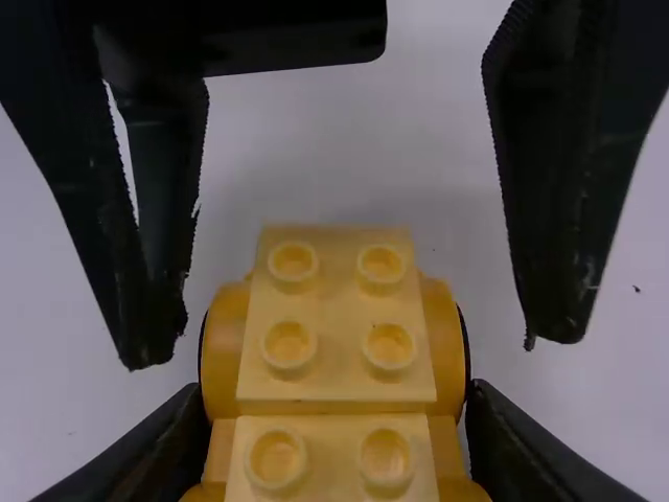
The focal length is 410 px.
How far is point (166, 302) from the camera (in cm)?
8.3
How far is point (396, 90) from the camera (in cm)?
21.7
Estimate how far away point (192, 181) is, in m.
0.10
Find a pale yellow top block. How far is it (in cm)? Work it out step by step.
Pixel: (317, 298)
Edges: (247, 320), (424, 318)
Apparent size = √((424 - 247)² + (320 - 318)²) = 177 px
True size ≈ 3.3 cm
Depth = focal length · true size / apparent size = 410 · 3.3 / 177 = 7.6 cm
